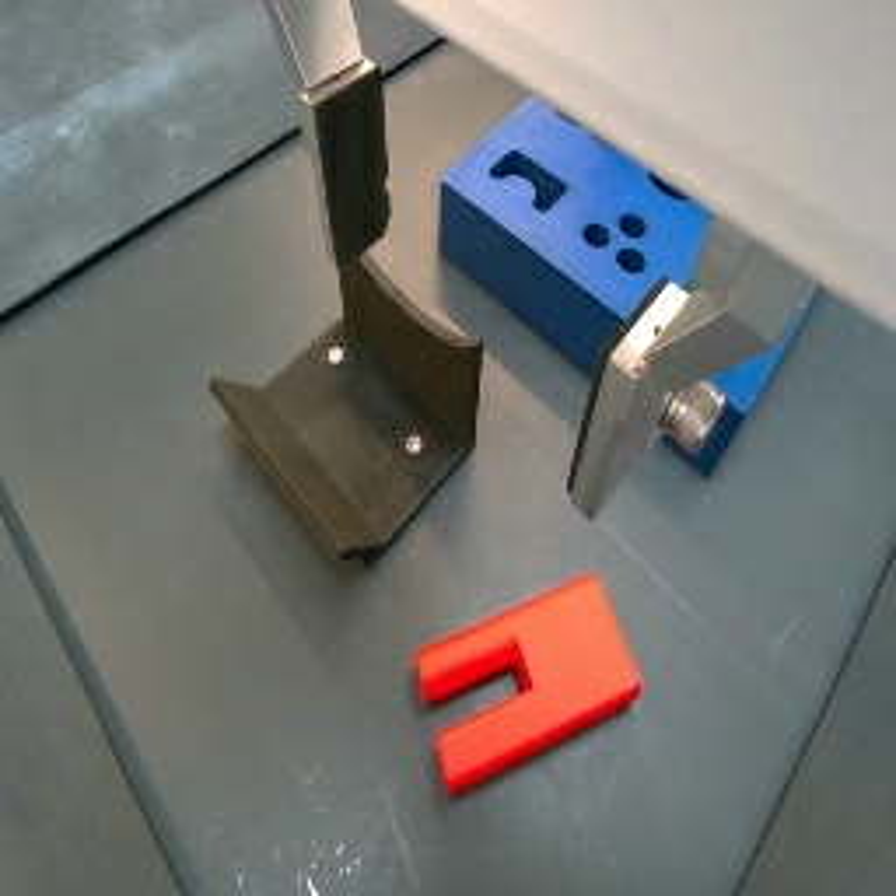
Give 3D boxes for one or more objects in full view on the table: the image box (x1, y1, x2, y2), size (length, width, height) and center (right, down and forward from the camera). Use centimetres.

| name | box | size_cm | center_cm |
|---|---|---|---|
| red U-shaped block | [413, 574, 640, 794] | [10.0, 5.1, 2.0] | [3.9, 8.8, 27.3] |
| black plastic holder | [210, 256, 483, 560] | [11.8, 10.5, 6.0] | [-6.1, -1.9, 31.9] |

